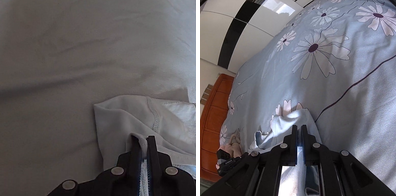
Input: What's the camera depth reading for the point at (31,81)?
Output: 11.1cm
Input: So how far away from us is the pale blue garment seen at (171,123) in this picture?
Output: 15.9cm
Input: Find the real distance, not the image one, between the point at (31,81) and the pale blue garment seen at (171,123).
Output: 14.6cm
Input: If I'm looking through this camera, how far away is the point at (66,157)?
Output: 10.9cm
Input: Of the two, the point at (156,140) and the point at (104,8), which is closest to the camera?
Output: the point at (156,140)
